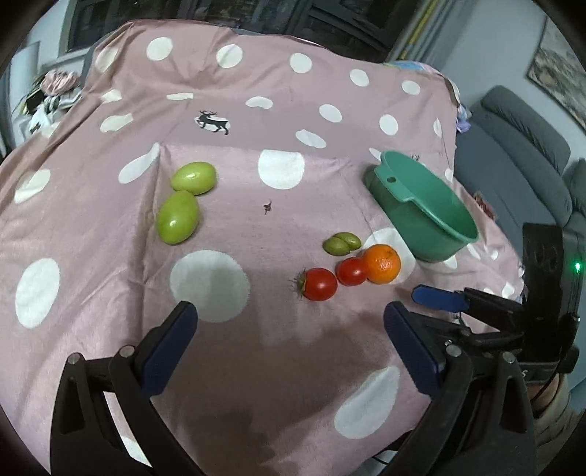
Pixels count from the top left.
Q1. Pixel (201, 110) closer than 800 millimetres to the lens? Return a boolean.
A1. True

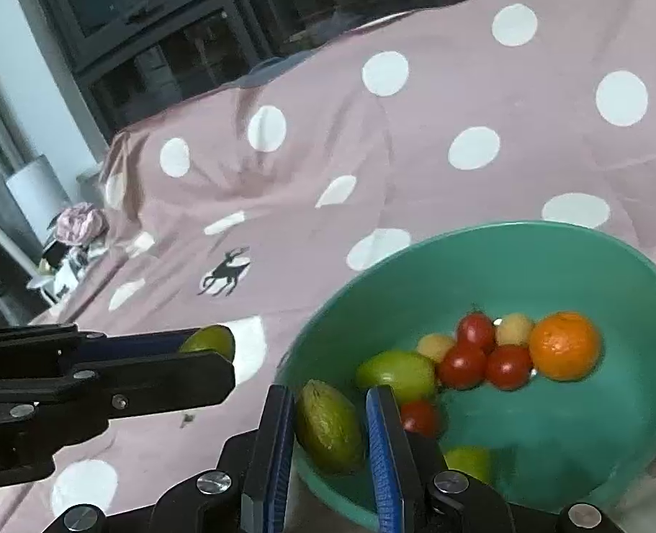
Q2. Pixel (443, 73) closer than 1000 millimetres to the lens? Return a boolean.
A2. True

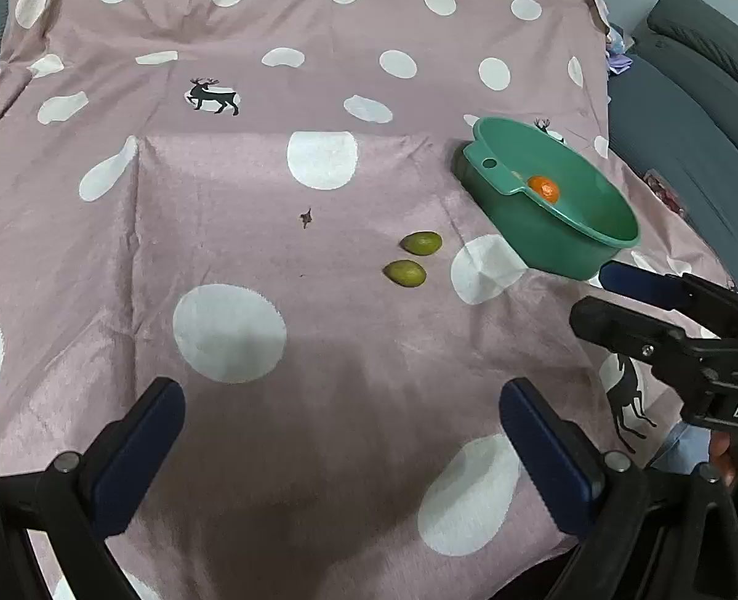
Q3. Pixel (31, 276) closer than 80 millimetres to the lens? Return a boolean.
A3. False

